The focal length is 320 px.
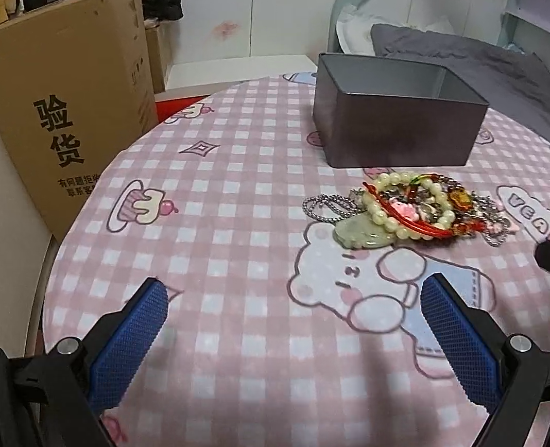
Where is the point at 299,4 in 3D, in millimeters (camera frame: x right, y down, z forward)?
(96, -959, 1162)

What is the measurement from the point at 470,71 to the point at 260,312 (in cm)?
129.4

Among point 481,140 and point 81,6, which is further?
point 81,6

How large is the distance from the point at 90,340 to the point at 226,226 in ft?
0.452

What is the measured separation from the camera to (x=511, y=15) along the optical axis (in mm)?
1199

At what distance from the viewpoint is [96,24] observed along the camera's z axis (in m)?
0.517

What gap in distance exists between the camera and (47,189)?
809 mm

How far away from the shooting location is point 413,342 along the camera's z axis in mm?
153

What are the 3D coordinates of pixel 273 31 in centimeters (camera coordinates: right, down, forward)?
(-1.6, -85.5, 124.2)

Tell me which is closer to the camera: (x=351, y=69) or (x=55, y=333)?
(x=55, y=333)

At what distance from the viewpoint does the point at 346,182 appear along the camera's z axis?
0.789 ft

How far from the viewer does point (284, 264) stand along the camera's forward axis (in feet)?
0.620

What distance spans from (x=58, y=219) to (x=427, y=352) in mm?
1110

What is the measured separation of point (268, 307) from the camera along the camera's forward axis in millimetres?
169

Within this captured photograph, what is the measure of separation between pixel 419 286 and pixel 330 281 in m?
0.055

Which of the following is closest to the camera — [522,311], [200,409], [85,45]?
[200,409]

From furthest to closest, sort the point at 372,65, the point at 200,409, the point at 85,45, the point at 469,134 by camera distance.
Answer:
1. the point at 85,45
2. the point at 372,65
3. the point at 469,134
4. the point at 200,409

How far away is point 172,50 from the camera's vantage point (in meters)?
1.214

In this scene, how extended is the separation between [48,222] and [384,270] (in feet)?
3.658

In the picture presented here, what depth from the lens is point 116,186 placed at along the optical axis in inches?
9.11

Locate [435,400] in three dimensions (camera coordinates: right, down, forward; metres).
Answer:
(0.078, 0.093, 0.128)

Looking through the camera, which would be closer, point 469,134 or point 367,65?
point 469,134

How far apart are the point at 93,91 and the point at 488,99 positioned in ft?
3.919
